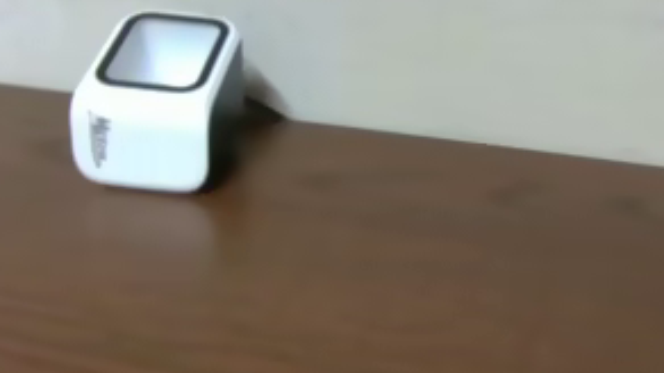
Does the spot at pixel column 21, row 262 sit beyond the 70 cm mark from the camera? No.
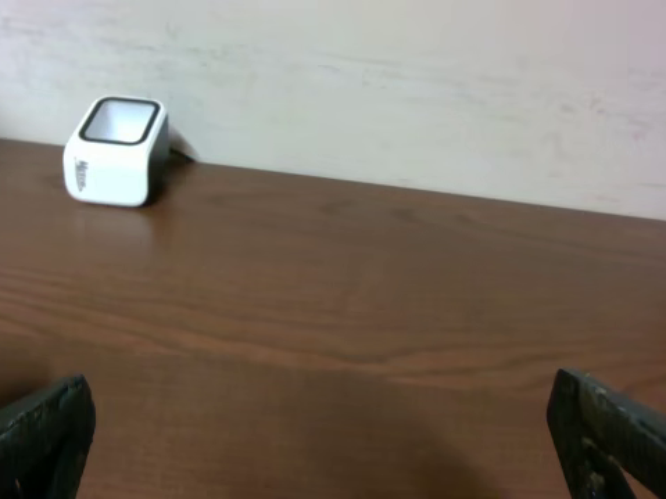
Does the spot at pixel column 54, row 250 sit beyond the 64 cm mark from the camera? No.
